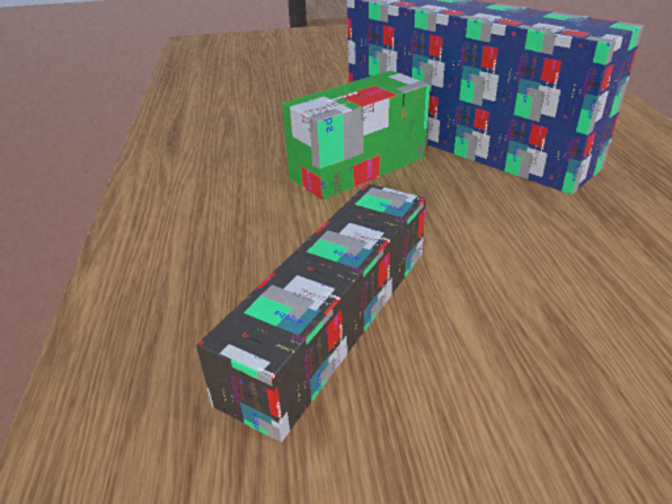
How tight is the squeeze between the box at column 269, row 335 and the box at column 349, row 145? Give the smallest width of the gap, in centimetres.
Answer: 6.5
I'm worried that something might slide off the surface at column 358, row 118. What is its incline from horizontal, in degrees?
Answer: 90
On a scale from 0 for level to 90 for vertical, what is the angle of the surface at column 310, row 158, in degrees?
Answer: 90
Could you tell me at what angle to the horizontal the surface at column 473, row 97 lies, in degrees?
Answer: 90
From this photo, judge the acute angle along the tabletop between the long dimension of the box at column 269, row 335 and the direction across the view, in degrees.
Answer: 60
